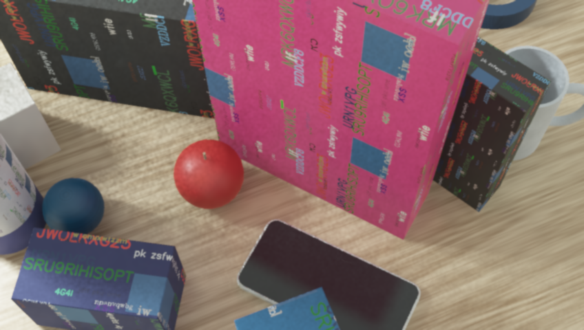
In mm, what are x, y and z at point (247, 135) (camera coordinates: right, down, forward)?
(-42, -28, 752)

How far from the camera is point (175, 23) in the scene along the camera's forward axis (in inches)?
27.29

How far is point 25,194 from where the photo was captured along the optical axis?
71.8 cm

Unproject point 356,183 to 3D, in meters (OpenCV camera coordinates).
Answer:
(0.058, 0.017, 0.716)

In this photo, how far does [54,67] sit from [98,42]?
8.2 cm

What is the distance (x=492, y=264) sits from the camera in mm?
750

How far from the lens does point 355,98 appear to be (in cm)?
60.0

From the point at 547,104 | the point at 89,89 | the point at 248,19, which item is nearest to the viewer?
the point at 248,19

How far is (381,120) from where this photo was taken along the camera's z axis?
60.6cm

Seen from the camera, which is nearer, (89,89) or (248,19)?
(248,19)

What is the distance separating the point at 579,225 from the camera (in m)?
0.767

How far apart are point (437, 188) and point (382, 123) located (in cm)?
20.2

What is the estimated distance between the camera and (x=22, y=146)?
0.772 m

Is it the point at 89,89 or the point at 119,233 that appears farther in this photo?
the point at 89,89

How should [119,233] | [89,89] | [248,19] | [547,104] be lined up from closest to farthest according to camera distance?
1. [248,19]
2. [547,104]
3. [119,233]
4. [89,89]

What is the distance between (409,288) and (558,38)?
0.343m

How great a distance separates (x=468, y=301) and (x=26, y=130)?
0.445m

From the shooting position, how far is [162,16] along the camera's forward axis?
0.690 m

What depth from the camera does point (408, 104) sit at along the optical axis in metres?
0.569

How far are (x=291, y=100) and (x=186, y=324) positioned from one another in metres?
0.232

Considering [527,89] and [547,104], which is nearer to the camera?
[527,89]

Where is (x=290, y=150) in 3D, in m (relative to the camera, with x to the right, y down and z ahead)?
(-0.002, -0.013, 0.731)

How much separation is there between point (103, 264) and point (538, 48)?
441 millimetres
